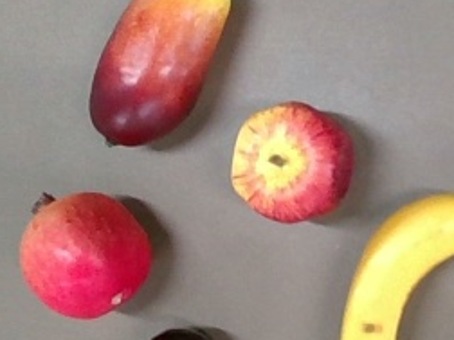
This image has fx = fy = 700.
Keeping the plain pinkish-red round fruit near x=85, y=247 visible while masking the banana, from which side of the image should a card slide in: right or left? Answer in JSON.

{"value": "right"}

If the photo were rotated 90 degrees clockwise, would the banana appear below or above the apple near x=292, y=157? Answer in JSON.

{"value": "below"}

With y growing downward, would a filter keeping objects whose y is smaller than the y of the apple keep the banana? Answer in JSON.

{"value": "no"}

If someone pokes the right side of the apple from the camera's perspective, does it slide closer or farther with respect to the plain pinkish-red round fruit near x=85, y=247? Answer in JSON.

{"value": "closer"}

